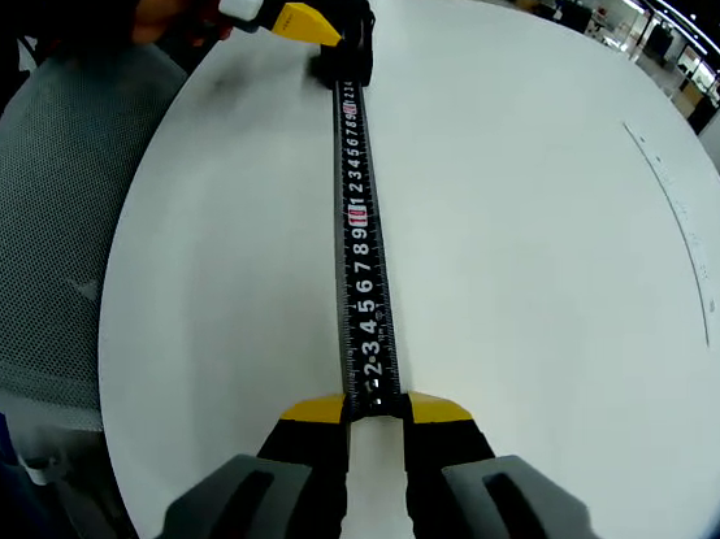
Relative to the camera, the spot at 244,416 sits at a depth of 12 centimetres.
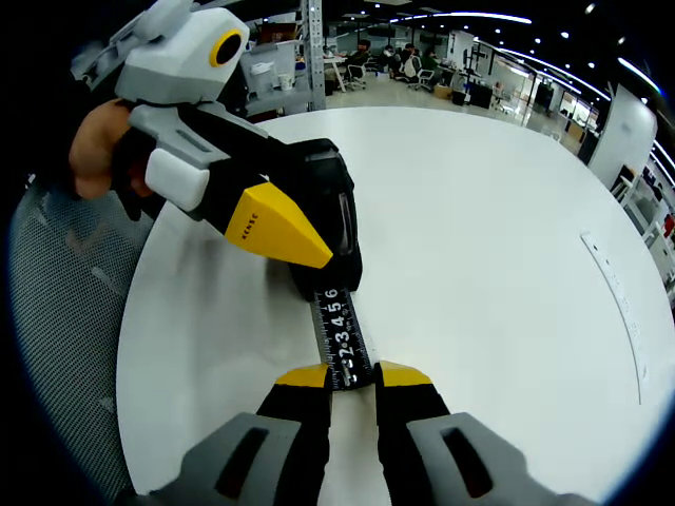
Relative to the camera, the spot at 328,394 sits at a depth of 8 centimetres.
